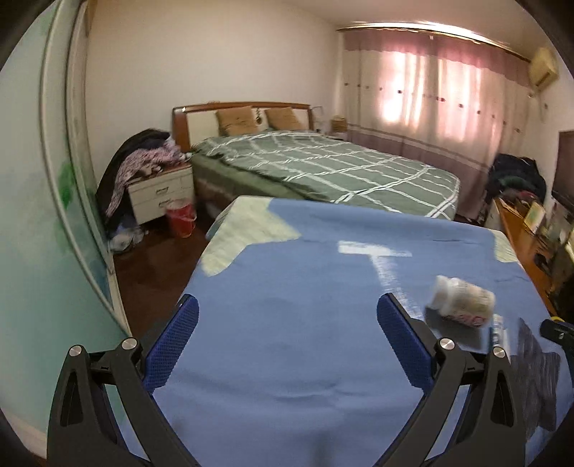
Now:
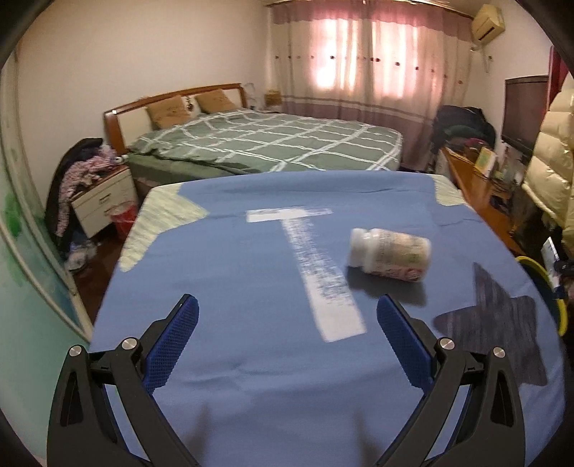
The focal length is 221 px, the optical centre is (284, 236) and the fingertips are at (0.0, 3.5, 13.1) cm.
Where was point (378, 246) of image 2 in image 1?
[457, 294]
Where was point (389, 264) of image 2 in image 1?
[463, 310]
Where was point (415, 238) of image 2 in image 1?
[484, 290]
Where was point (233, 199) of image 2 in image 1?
[323, 226]
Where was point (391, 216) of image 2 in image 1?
[460, 267]
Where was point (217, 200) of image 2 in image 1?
[308, 225]
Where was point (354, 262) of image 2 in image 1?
[435, 305]
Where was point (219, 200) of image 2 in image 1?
[310, 224]
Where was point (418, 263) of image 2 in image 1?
[484, 312]
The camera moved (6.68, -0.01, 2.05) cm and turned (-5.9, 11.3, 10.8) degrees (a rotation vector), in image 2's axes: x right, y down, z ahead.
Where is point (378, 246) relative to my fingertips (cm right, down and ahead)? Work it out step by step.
In image 1: (457, 294)
Lens distortion: too large to triangulate
Estimated depth ≈ 19.6 cm
Right of the camera ≈ 8.9 cm
Down from the camera ≈ 0.9 cm
Offset = (right, down, depth) - fingertips = (8.9, 0.9, 19.6) - (0.0, 3.5, 13.1) = (8.9, -2.6, 6.5) cm
Would the fingertips close on that exact spot? no
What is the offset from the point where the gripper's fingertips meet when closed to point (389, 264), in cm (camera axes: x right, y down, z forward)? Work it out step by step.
In image 1: (463, 310)
Lens distortion: too large to triangulate
Estimated depth ≈ 19.4 cm
Right of the camera ≈ 10.1 cm
Down from the camera ≈ 2.7 cm
Offset = (right, down, depth) - fingertips = (10.1, 2.7, 19.4) - (0.0, 3.5, 13.1) = (10.1, -0.8, 6.3) cm
Would the fingertips close on that exact spot? no
